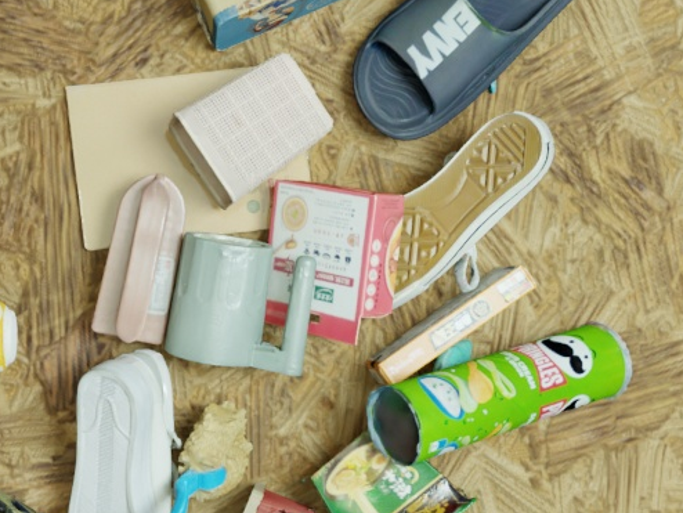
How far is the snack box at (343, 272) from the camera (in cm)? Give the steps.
Opposite edges: (334, 186), (334, 341)
Physical span parallel to the image plane: about 13.2 cm
Span in the image = 341 - 186 = 155 px
Focal length: about 1270 px
Depth = focal length * physical span / span in the image = 1270 * 13.2 / 155 = 108.2 cm
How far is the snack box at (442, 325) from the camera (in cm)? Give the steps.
Opposite edges: (377, 378), (528, 270)
Physical span parallel to the image plane: about 16.3 cm
Span in the image = sqrt((528 - 377)^2 + (378 - 270)^2) = 186 px
Depth = focal length * physical span / span in the image = 1270 * 16.3 / 186 = 111.3 cm
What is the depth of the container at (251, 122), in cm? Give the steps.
Opposite edges: (192, 166), (314, 88)
Physical span parallel to the image plane: about 12.4 cm
Span in the image = sqrt((314 - 192)^2 + (166 - 88)^2) = 145 px
Depth = focal length * physical span / span in the image = 1270 * 12.4 / 145 = 108.6 cm
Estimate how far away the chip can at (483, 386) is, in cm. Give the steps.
Opposite edges: (369, 433), (629, 354)
Physical span parallel to the image plane: about 23.1 cm
Span in the image = sqrt((629 - 369)^2 + (433 - 354)^2) = 272 px
Depth = focal length * physical span / span in the image = 1270 * 23.1 / 272 = 107.9 cm
